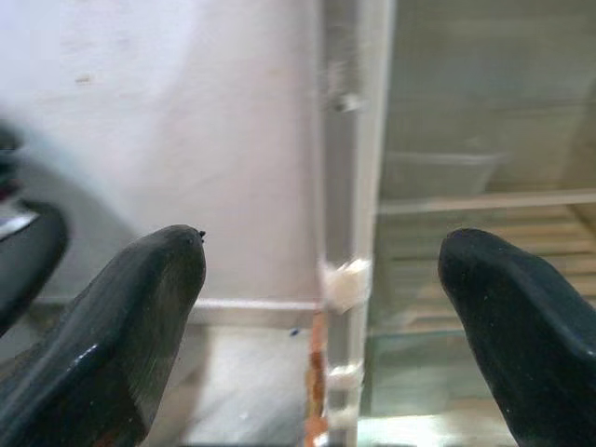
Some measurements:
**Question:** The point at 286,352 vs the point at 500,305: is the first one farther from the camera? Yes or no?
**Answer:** yes

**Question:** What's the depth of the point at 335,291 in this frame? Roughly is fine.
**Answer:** 26 cm

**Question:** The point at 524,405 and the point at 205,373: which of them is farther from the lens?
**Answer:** the point at 205,373

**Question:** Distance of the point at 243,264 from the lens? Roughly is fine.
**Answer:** 87 cm

